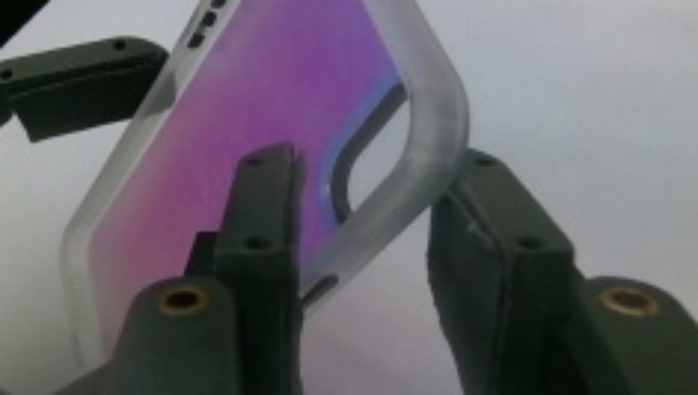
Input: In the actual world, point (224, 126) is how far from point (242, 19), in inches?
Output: approx. 0.9 in
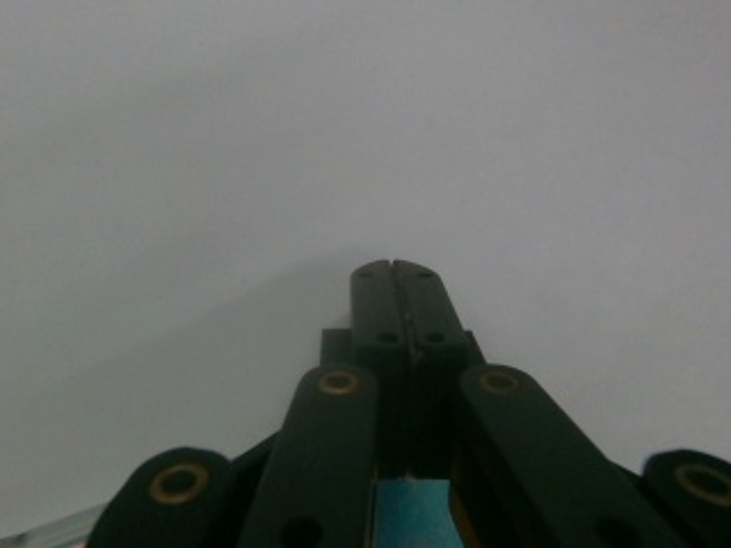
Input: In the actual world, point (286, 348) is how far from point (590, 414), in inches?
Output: approx. 2.8 in
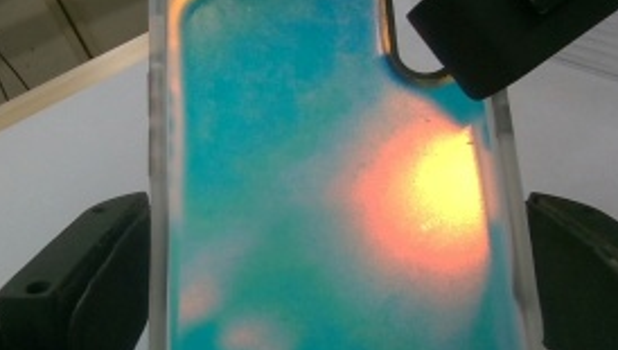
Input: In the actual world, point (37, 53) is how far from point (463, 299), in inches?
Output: approx. 60.1 in
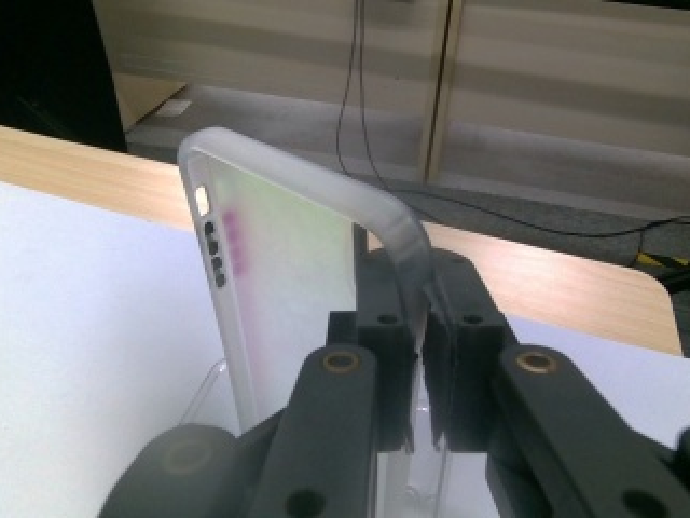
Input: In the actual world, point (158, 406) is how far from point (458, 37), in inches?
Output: approx. 50.1 in
